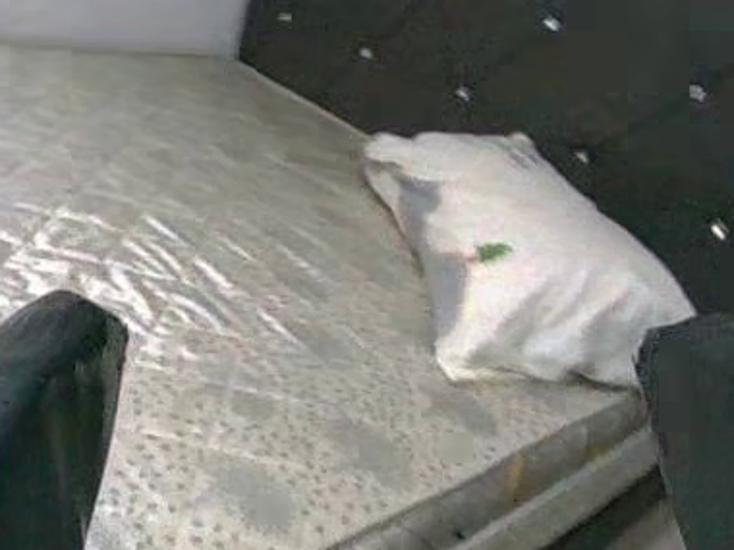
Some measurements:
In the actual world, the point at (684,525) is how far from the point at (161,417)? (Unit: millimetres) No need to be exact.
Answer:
663 mm
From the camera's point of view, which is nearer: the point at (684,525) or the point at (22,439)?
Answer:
The point at (22,439)
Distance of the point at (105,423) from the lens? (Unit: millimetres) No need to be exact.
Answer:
93 mm
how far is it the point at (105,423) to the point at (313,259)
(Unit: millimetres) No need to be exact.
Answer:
1000 mm
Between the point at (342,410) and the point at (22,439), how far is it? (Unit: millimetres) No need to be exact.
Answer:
750 mm
